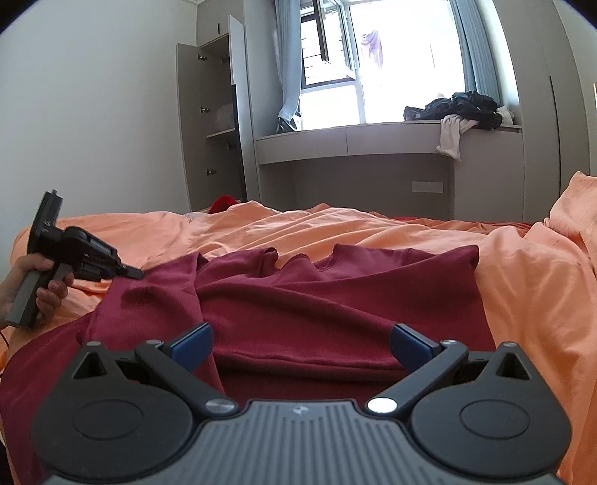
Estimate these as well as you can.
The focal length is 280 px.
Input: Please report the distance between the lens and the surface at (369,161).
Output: Roughly 2.05m.
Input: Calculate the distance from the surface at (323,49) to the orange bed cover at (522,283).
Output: Roughly 1.96m.
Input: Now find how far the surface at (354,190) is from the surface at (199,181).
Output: Roughly 1.27m.
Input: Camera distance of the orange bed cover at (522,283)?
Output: Roughly 0.21m.
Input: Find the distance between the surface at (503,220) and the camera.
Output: Roughly 1.31m.
